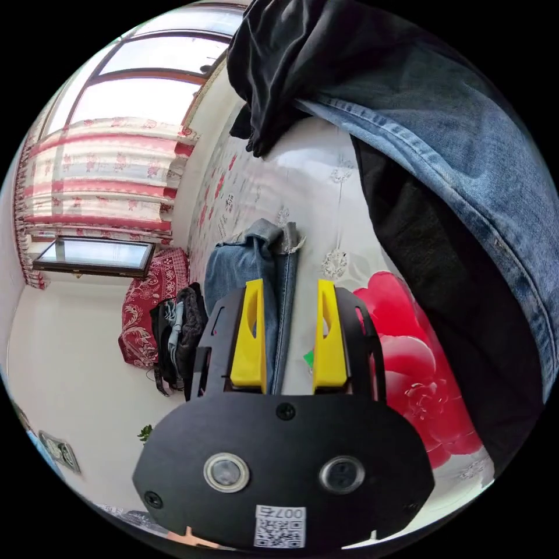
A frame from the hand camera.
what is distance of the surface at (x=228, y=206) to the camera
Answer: around 0.673 m
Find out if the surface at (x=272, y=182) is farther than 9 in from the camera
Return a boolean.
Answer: true
